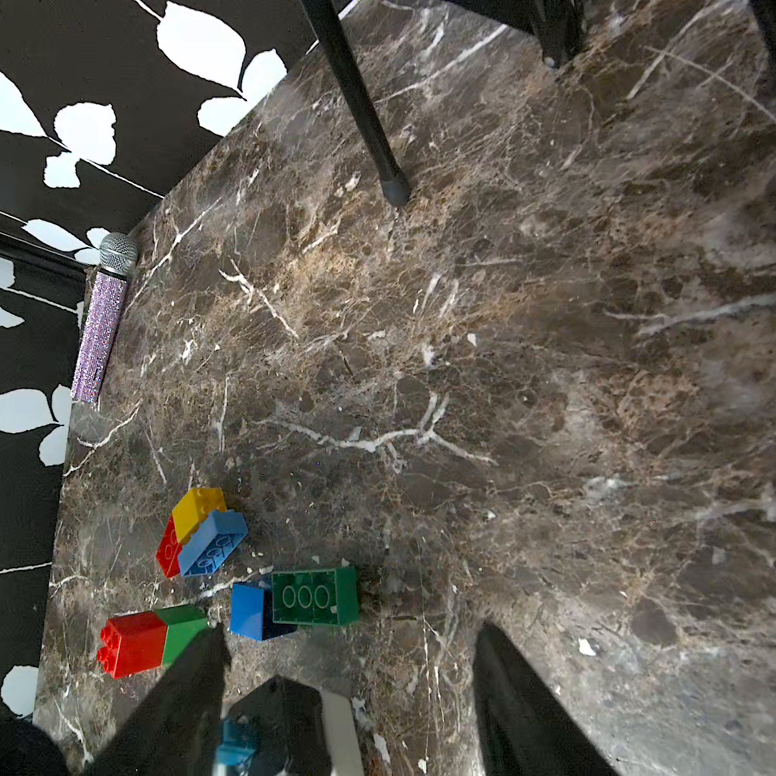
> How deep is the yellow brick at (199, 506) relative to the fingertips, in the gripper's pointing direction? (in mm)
241
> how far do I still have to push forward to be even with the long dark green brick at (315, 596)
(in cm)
14.0
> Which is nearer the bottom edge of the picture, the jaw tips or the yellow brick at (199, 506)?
The jaw tips.
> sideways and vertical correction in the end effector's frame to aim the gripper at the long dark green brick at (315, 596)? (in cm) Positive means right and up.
-1.8, -14.9
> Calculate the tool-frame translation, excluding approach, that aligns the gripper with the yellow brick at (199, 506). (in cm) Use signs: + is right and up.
-12.7, -16.3
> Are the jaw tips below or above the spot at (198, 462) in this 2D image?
Below.
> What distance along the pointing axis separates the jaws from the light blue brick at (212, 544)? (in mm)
218
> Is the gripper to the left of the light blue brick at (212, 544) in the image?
No.
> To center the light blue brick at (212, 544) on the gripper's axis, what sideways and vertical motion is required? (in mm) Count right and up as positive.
-112, -183
